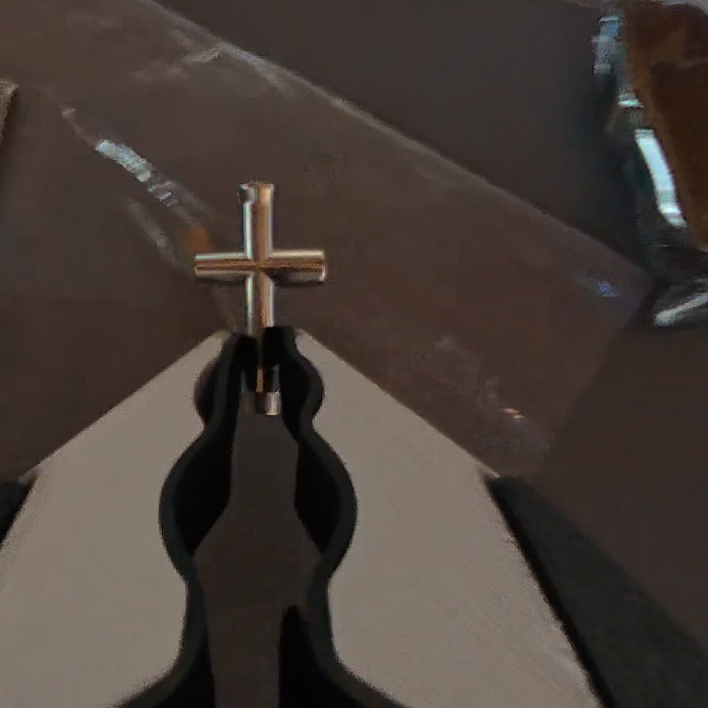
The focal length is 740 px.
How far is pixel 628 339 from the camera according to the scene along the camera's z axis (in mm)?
174

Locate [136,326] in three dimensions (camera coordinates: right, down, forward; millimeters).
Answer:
(-52, -6, 172)

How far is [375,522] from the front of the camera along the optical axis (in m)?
0.088

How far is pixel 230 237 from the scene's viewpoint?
0.585ft

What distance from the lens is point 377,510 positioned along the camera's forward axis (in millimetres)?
89

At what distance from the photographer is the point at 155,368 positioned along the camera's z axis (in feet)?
0.556

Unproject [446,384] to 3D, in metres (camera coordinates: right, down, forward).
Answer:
(0.019, 0.008, 0.170)

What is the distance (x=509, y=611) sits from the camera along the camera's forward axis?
0.077 m

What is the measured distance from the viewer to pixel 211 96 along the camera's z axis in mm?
188

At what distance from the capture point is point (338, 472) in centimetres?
9.5

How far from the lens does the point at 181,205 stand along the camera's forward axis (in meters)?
0.180
